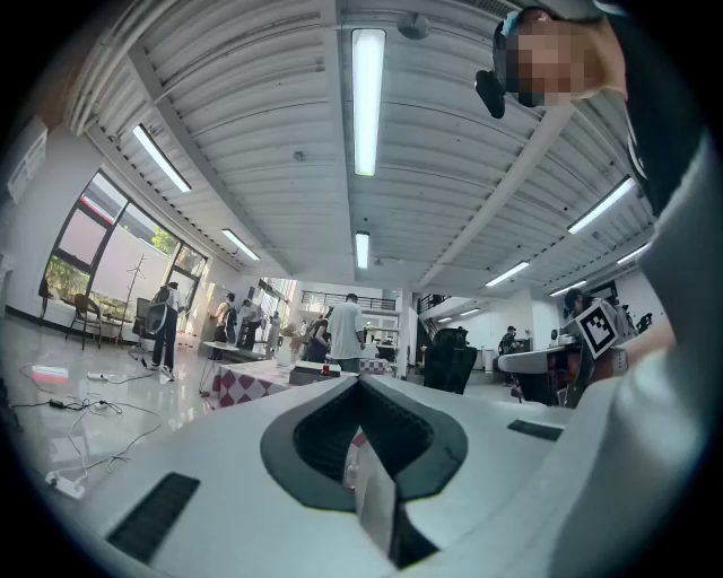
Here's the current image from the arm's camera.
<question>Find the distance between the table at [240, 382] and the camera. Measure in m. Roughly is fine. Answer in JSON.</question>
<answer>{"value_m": 0.6}</answer>
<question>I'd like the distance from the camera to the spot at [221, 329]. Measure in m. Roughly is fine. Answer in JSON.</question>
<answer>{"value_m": 3.2}</answer>
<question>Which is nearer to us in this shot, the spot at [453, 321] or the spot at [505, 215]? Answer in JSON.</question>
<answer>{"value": "spot at [505, 215]"}</answer>
